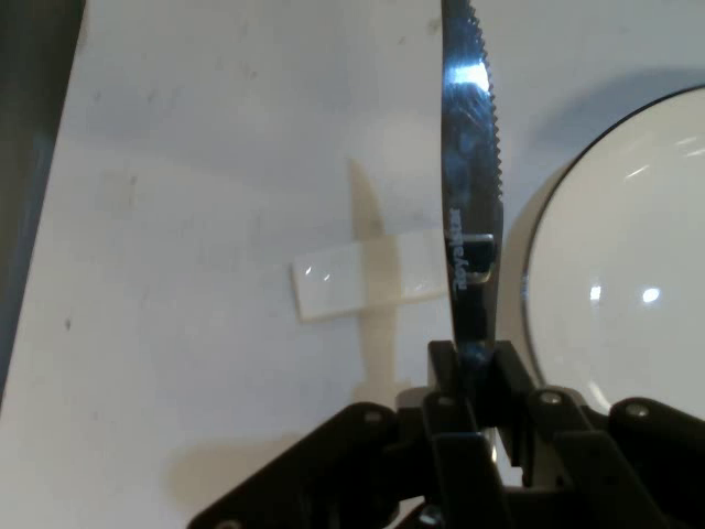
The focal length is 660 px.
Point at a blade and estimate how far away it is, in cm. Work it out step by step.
Location: (468, 121)
Edges: (442, 191), (499, 188)
Size in pixels = √((499 - 442)² + (191 - 188)²) = 57 px
Actual size ≈ 1.3 cm
Depth = focal length × actual size / size in pixels = 660 × 1.3 / 57 = 15.1 cm
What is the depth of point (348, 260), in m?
0.308
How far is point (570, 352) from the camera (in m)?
0.292
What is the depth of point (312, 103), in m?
0.335
